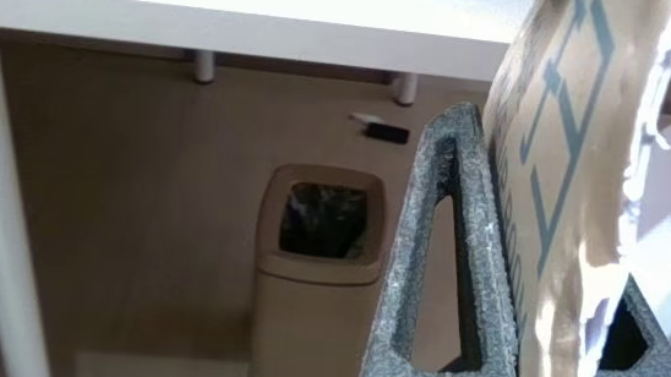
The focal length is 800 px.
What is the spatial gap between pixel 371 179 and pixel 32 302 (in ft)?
1.650

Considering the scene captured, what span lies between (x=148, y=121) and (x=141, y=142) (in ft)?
0.241

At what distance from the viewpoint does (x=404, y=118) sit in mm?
1780

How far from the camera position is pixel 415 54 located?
560 millimetres

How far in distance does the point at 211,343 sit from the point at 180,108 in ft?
2.113

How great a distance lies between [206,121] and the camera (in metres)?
1.681

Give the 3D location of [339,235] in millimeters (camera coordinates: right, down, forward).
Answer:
(10, 66, 1148)

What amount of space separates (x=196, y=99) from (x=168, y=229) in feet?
1.396

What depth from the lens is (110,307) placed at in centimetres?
125.1

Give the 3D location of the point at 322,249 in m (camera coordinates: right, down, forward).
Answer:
(-0.015, 0.086, 1.158)

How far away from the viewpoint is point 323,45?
557mm

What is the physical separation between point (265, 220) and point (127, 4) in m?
0.534

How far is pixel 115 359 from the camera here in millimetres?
1178

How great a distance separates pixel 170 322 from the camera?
124.6 cm

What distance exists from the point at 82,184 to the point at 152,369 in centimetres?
44.5

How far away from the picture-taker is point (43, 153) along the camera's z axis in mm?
1532

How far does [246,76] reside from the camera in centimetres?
184.3

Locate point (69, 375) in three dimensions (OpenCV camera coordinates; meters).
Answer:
(-0.362, 0.256, 1.145)
